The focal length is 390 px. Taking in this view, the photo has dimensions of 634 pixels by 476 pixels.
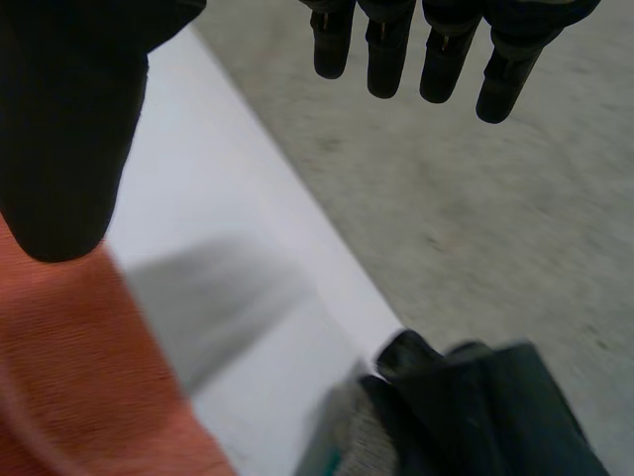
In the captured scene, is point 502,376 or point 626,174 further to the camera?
point 626,174

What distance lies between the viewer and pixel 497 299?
54.0 cm

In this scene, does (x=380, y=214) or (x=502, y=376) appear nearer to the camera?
(x=502, y=376)

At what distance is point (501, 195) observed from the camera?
1.663 ft

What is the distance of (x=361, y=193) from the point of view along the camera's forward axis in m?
0.57

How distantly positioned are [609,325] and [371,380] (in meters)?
0.45

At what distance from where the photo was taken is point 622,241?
0.48 meters

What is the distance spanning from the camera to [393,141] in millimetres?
536

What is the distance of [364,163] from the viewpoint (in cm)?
55.7

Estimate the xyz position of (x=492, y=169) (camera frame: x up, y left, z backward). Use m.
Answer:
(0.085, -0.232, -0.503)

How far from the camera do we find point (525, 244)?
513mm

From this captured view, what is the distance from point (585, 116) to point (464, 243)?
206 mm

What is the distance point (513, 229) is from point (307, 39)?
1.264 feet

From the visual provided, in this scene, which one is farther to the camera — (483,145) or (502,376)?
(483,145)

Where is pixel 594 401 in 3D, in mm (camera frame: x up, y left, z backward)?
(-228, -386, -530)

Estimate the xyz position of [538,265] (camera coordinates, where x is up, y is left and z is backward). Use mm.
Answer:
(-40, -298, -513)

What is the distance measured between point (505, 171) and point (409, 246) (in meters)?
0.16

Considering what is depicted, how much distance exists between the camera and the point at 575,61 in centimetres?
44.4

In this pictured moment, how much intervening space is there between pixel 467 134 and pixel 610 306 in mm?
289

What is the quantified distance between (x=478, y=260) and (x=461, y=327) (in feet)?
0.34

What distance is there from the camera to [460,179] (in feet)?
1.70
